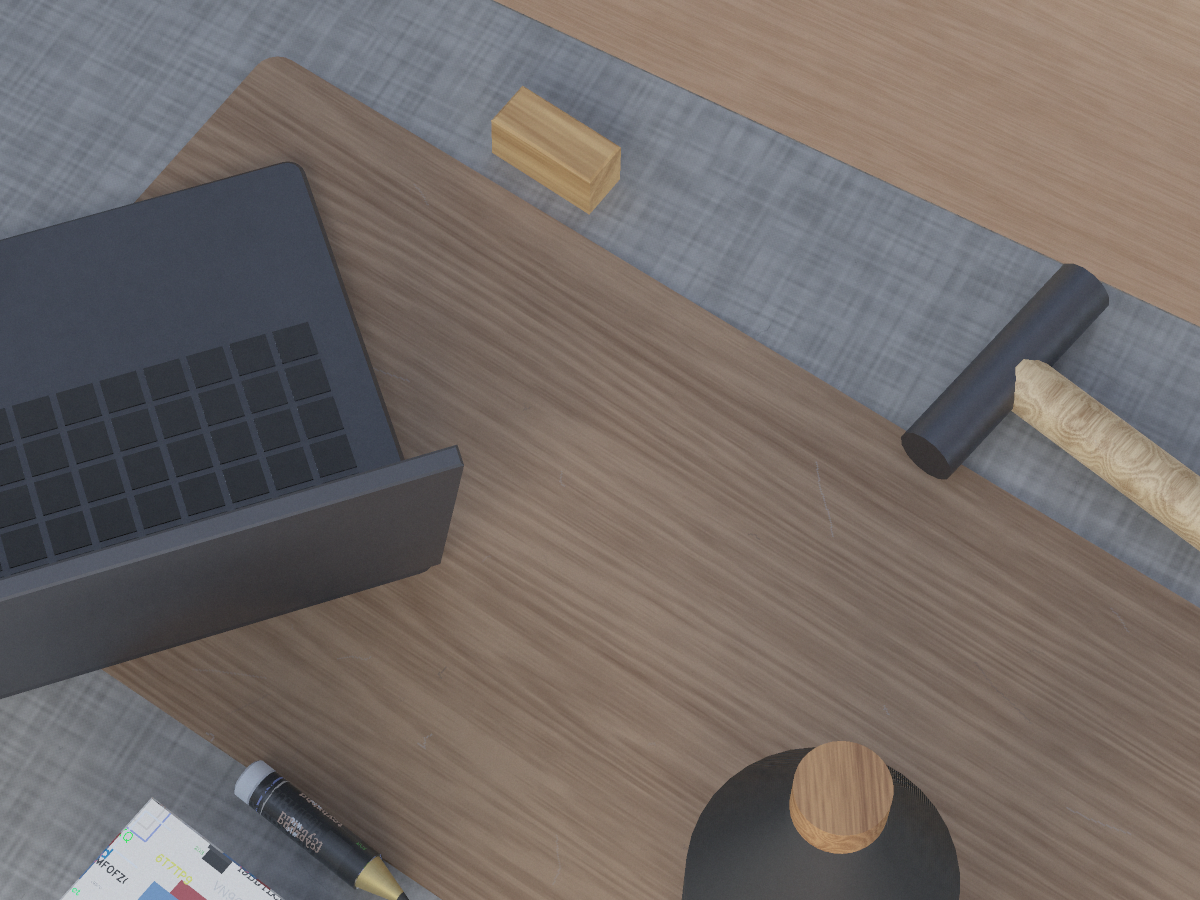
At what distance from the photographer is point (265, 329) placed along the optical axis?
4.405ft

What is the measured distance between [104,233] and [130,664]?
200 millimetres

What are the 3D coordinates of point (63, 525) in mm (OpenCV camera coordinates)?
(-222, 31, 1298)

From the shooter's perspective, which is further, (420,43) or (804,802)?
(420,43)

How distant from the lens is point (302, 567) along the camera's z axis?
120.8 cm

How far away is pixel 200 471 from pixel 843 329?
285mm

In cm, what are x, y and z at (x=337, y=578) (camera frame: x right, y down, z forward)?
(-10.5, 5.1, 125.5)

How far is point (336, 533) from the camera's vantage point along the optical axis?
1164mm

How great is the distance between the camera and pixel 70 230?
1364 mm

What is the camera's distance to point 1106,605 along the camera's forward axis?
51.28 inches

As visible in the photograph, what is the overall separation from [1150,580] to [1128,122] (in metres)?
0.574

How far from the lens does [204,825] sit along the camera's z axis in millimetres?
1256

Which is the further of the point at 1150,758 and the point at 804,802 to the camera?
the point at 1150,758

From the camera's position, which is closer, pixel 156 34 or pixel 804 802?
pixel 804 802

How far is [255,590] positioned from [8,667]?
0.327 feet

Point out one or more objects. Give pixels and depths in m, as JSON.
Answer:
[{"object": "block", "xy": [556, 149], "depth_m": 1.369}]

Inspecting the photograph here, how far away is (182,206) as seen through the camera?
1.370 metres

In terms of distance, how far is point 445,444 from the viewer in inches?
52.45
